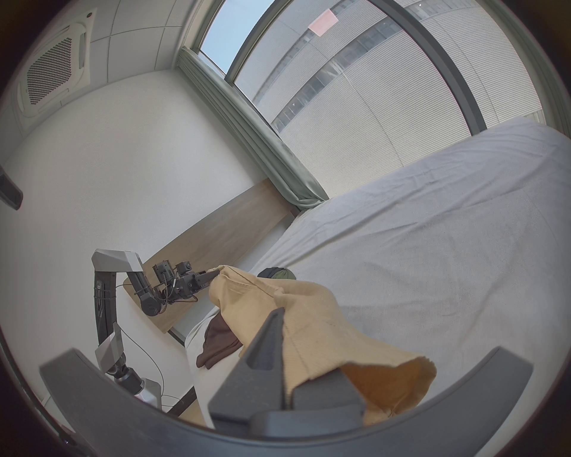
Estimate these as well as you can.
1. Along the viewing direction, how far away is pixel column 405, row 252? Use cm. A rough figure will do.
About 33 centimeters.
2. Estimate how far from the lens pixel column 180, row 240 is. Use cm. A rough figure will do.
I'd say 88 centimeters.
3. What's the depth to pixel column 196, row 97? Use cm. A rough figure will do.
I'd estimate 124 centimeters.
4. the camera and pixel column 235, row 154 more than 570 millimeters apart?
yes
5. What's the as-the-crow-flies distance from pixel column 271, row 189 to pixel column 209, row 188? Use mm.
It's about 563 millimeters.
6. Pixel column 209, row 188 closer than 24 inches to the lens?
no
